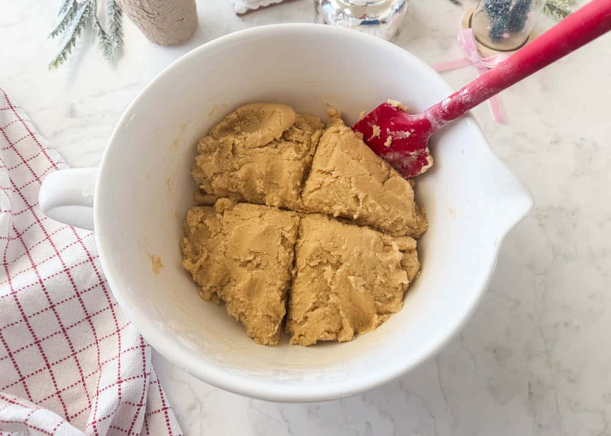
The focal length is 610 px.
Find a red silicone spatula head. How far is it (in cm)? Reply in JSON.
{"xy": [397, 138], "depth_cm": 40.1}
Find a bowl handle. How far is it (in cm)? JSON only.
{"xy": [70, 197], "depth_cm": 35.4}
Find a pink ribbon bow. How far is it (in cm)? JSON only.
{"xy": [479, 66], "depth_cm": 50.3}
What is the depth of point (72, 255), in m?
0.441
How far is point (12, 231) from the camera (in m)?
0.451
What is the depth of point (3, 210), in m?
0.448
